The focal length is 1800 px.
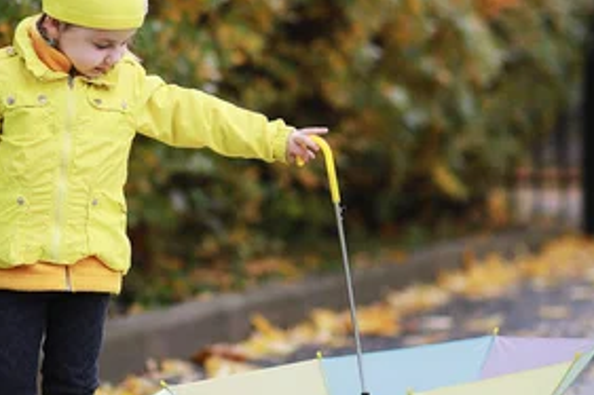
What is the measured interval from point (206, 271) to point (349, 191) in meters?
2.56

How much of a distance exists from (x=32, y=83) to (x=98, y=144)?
0.23m

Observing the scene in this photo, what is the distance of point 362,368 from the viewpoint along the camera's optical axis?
482cm

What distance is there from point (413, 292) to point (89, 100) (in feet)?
20.6

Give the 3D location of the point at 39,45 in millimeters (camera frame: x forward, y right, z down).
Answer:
(4550, -658, -388)

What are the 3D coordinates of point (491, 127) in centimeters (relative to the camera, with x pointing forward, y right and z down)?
(1311, 140, -51)

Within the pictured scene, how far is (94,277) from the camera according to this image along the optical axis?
455 cm

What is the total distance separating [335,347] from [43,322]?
12.9 ft

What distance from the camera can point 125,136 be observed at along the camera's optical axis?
4.63 m

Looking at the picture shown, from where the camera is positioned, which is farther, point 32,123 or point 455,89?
point 455,89

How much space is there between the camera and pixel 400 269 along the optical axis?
10750 millimetres

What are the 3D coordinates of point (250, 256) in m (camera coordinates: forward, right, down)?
(10.61, -0.27, 0.35)

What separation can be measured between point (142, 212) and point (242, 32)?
1009mm

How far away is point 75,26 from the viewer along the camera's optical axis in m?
4.50

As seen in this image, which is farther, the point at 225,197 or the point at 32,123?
the point at 225,197

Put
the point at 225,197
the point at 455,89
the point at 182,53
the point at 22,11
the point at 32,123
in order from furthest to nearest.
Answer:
the point at 455,89 > the point at 225,197 > the point at 182,53 > the point at 22,11 > the point at 32,123

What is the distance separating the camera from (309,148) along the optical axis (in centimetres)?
455

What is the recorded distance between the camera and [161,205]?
872 cm

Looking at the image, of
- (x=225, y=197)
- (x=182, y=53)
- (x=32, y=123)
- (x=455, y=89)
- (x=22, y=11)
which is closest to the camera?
(x=32, y=123)

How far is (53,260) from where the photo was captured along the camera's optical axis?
14.7 feet

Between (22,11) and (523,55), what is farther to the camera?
(523,55)

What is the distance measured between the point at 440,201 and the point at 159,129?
9.06 m

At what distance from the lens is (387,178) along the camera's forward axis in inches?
484
